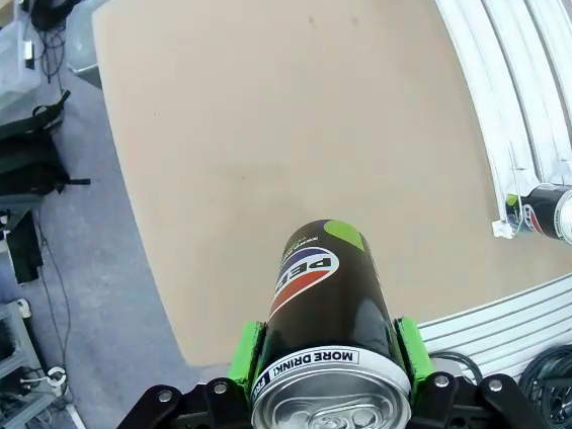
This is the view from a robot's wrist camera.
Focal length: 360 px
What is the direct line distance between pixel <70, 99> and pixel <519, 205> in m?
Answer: 1.755 meters
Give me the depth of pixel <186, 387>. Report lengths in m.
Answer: 1.523 meters
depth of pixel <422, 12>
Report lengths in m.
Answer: 0.412 meters
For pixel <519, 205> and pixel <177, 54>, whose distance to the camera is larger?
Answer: pixel <177, 54>
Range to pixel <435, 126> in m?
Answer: 0.431 meters
